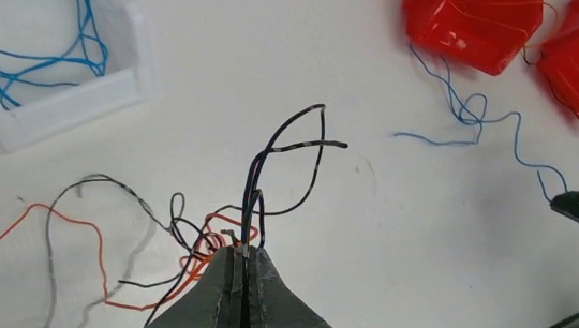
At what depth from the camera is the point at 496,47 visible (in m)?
0.523

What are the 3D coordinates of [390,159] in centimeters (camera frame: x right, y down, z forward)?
(10.3, -0.4, 49.2)

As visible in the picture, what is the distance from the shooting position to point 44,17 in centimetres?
36.6

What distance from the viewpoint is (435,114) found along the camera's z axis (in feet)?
1.737

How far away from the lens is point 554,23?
0.646 metres

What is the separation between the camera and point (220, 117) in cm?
41.8

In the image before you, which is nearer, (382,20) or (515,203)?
(382,20)

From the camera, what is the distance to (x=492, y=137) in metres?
0.561

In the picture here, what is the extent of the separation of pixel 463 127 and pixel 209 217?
1.033 ft

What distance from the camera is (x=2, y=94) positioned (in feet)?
1.116

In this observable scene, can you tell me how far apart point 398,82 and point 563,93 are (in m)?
0.230

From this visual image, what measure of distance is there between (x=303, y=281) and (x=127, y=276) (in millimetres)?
159

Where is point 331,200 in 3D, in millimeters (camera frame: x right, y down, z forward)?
(40, 36, 452)

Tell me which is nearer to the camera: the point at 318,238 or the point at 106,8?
the point at 106,8

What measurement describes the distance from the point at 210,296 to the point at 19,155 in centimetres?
31.0

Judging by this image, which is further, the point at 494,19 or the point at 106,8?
the point at 494,19

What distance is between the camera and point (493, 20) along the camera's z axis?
52.6 cm
